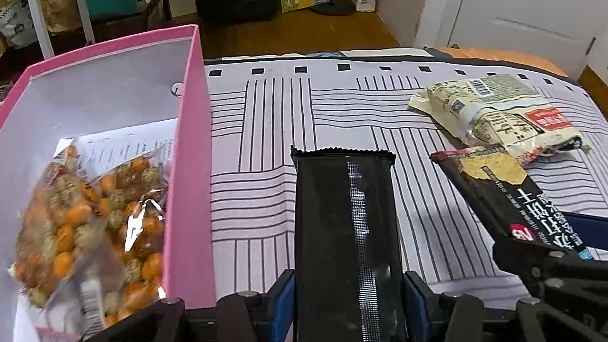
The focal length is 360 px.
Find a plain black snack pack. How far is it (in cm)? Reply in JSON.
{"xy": [349, 308], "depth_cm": 12.7}
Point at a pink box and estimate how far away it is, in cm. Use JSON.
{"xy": [109, 85], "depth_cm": 28.8}
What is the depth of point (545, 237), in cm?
16.5
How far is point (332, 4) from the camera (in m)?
1.505
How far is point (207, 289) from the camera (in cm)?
20.8
